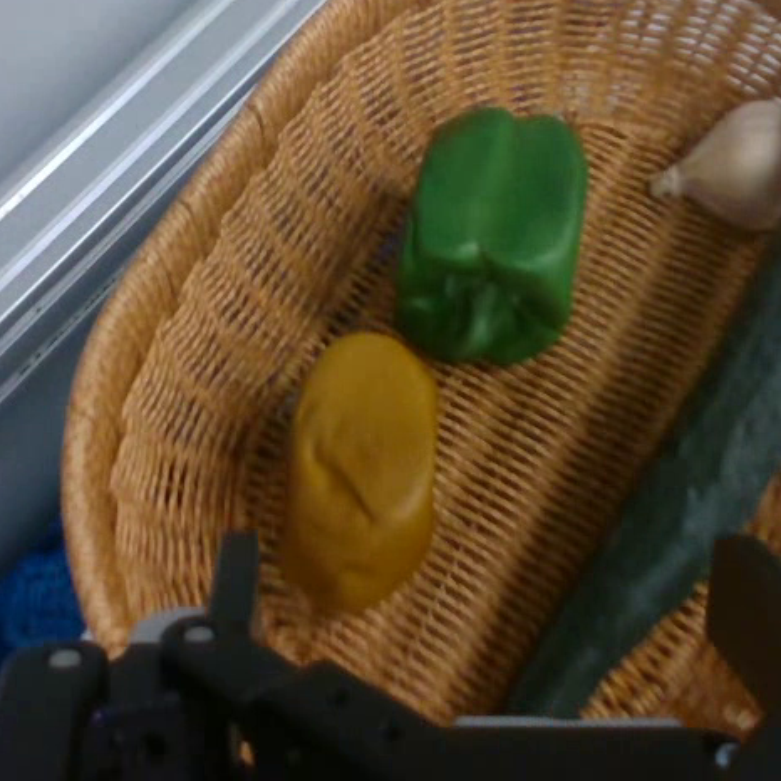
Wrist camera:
object length the green pepper at (496, 230): 9.0 cm.
object length the yellow pepper at (357, 466): 9.1 cm.
which farther the garlic bulb at (739, 163) or the yellow pepper at (357, 466): The garlic bulb.
grip width for the yellow pepper at (357, 466): 4.6 cm.
direct distance the green pepper at (496, 230)–the garlic bulb at (739, 163): 11.2 cm.
range to the green pepper at (496, 230): 34.1 cm.
the green pepper at (496, 230) width estimate: 5.8 cm.
